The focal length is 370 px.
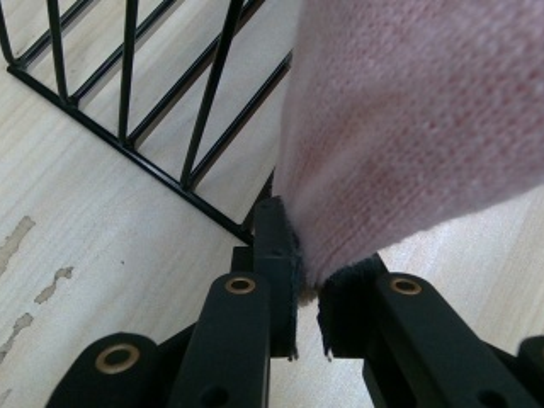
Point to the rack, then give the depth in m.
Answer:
[124,85], 0.135 m

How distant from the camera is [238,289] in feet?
0.24

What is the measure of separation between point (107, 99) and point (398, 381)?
16.4 cm

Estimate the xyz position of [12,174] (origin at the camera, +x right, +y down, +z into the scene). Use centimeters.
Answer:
(-11.2, -1.3, 15.7)

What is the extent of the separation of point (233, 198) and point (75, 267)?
0.07 metres

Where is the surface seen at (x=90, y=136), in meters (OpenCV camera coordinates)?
(-0.081, -0.030, 0.163)

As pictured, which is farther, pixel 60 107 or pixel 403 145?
pixel 60 107

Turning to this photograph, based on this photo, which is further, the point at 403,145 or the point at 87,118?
the point at 87,118

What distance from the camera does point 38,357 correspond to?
143 mm

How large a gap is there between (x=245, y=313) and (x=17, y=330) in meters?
0.13

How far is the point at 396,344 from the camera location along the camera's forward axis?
6.3 cm

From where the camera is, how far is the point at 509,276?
16.9cm

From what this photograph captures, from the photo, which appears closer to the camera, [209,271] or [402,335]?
[402,335]

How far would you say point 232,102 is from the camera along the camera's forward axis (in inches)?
6.85

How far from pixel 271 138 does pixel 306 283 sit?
0.318 feet

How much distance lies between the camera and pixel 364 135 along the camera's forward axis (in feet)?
0.23

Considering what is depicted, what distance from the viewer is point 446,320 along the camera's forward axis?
63 millimetres

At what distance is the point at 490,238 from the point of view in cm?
17.2

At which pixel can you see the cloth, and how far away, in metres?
(453, 111), 0.058 metres
